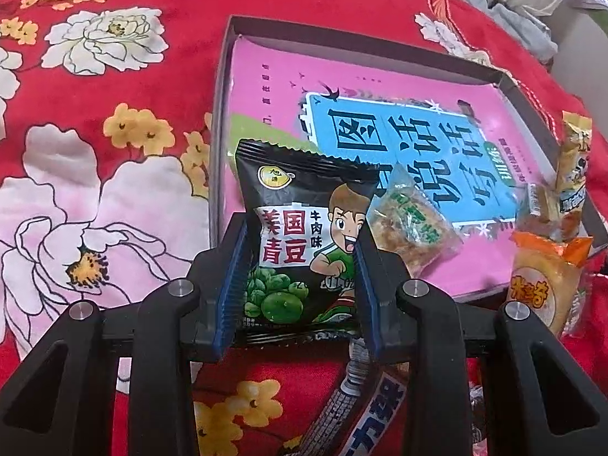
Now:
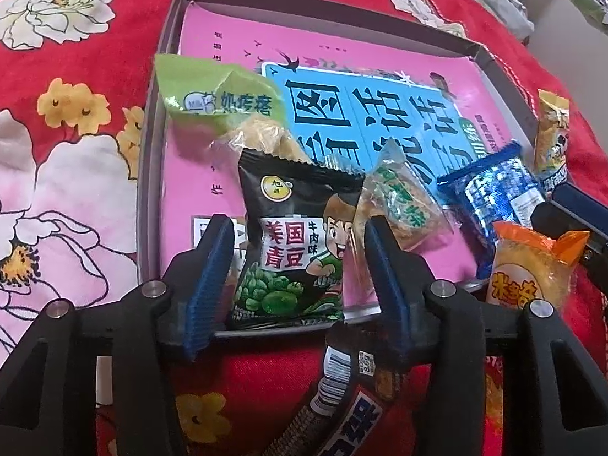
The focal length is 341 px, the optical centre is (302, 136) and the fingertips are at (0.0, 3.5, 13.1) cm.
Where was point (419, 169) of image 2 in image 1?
[447, 189]
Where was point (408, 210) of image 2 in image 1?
[423, 229]
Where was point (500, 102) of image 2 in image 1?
[523, 126]
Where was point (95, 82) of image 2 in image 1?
[157, 109]
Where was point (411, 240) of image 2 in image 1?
[427, 256]
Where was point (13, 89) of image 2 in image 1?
[79, 111]
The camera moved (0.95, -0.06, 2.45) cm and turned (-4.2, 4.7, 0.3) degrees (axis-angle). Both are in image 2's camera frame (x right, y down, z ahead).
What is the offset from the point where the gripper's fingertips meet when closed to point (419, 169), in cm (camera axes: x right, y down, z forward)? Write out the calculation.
In image 1: (447, 189)
Lens distortion: small
With the camera's turn undone = (447, 189) rotated by (4.2, -4.7, -0.3) degrees = (414, 162)
Shift in y = 162 - 169 = -7 px, too small to triangulate
Estimated depth ≈ 20.8 cm
Right of the camera ≈ 7.5 cm
Down from the camera ≈ 2.1 cm
Offset = (right, down, depth) - fingertips = (7.5, 2.1, 20.8) - (0.0, 3.5, 13.1) = (7.5, -1.4, 7.7) cm
Would the fingertips close on that exact spot? no
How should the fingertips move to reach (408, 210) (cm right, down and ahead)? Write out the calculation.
In image 1: (423, 229)
Lens distortion: too large to triangulate
Estimated depth ≈ 14.8 cm
Right of the camera ≈ 4.9 cm
Down from the camera ≈ 3.4 cm
Offset = (right, down, depth) - fingertips = (4.9, 3.4, 14.8) - (0.0, 3.5, 13.1) = (4.9, -0.1, 1.7) cm
Would the fingertips close on that exact spot? no
